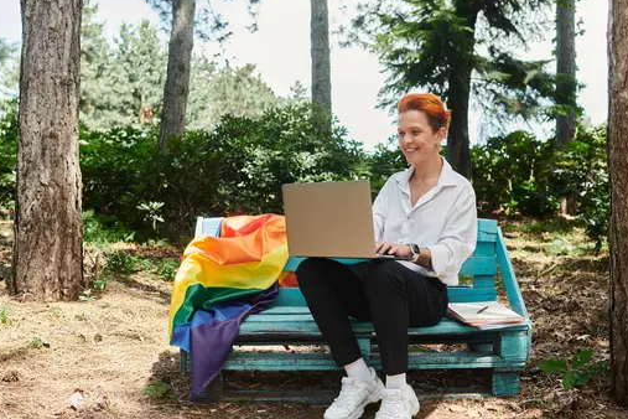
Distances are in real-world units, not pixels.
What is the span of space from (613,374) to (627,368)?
10 cm

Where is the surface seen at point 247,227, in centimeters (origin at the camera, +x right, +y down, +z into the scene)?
(-39, 11, 402)

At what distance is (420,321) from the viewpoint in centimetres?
317

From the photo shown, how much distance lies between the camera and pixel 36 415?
3006 millimetres

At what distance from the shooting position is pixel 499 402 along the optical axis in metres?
3.27

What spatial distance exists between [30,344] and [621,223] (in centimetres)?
329

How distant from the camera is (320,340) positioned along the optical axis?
10.8 ft

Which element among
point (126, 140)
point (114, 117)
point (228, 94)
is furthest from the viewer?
point (228, 94)

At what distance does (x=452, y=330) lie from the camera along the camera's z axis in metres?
3.21

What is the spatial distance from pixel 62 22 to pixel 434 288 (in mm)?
3472

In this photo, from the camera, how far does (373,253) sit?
2.90 meters

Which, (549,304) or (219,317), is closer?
(219,317)

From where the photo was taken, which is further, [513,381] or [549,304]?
[549,304]

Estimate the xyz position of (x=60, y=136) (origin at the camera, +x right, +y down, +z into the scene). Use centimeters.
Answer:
(-184, -53, 494)

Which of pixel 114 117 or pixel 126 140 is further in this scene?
pixel 114 117

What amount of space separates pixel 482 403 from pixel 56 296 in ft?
10.3

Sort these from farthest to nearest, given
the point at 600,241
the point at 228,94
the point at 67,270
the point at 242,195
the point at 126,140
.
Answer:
the point at 228,94
the point at 126,140
the point at 242,195
the point at 600,241
the point at 67,270

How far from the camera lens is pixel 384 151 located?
10375 mm

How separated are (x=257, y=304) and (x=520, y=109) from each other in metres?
8.02

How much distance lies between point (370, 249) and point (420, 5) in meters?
7.42

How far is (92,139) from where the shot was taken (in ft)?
35.8

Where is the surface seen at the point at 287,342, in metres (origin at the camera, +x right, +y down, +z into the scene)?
(-0.13, 0.65, 3.33)

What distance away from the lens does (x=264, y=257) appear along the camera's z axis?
3756 mm
